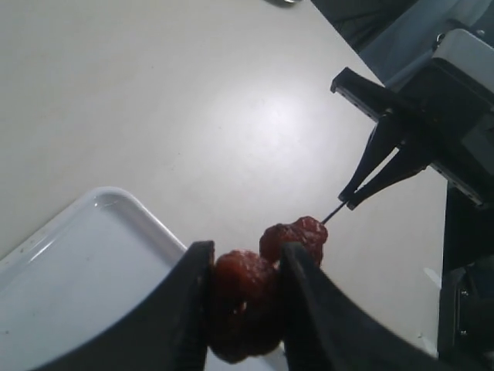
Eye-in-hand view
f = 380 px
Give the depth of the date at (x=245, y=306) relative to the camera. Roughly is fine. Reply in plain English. Relative to the camera, the date at (x=245, y=306) sits at a depth of 0.10m.
